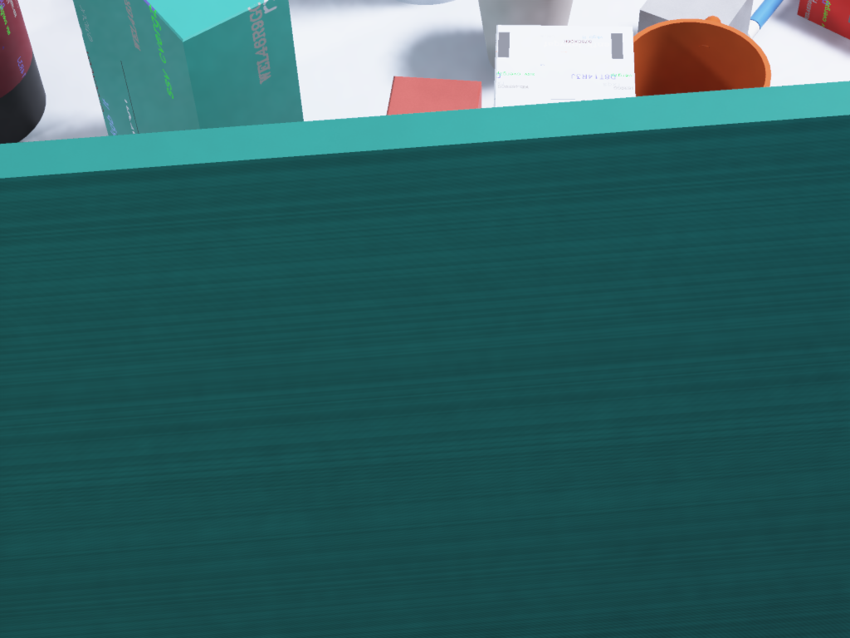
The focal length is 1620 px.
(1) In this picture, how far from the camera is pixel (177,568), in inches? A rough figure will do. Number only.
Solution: 37
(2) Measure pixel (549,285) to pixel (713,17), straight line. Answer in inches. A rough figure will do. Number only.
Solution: 10
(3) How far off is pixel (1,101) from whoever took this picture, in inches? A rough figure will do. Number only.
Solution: 39
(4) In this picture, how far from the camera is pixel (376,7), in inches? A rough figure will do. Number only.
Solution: 42
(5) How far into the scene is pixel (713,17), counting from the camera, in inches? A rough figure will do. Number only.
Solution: 37
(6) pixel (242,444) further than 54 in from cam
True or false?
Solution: false
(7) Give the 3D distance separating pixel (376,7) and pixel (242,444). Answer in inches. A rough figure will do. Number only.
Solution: 14
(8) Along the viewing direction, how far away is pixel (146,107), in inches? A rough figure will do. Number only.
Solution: 35
